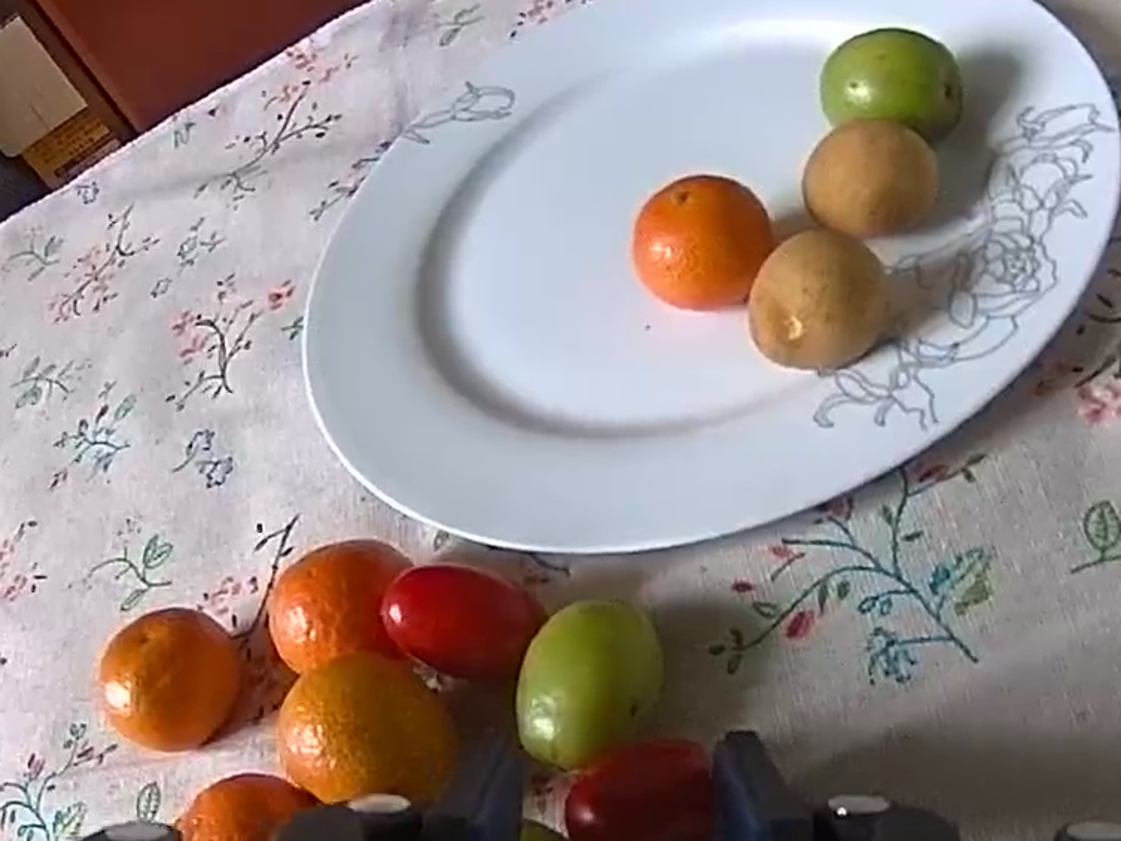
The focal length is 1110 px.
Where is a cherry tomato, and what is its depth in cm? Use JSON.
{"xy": [645, 801], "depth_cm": 16.9}
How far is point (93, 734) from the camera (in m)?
0.249
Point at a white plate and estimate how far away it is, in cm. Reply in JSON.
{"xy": [496, 372], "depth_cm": 25.7}
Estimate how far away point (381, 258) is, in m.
0.291
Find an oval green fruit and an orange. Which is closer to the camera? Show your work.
Oval green fruit: pixel (588, 680), depth ≈ 18.3 cm
Orange: pixel (703, 237), depth ≈ 22.5 cm
Compare the depths: 18.3 < 22.5
Closer: oval green fruit
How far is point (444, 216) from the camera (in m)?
0.297
